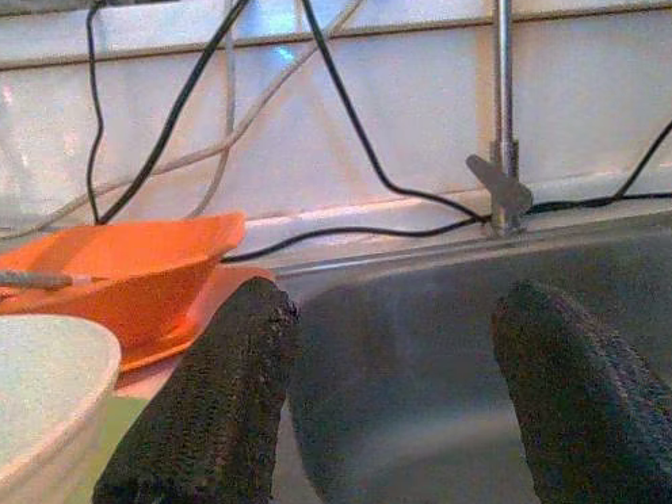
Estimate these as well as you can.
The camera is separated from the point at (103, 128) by 48.8 centimetres.
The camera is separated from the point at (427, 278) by 46.9 centimetres.
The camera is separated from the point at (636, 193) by 56.9 centimetres.
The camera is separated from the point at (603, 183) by 56.7 centimetres.
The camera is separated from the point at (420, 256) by 48.1 centimetres.
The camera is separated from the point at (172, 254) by 41.0 centimetres.
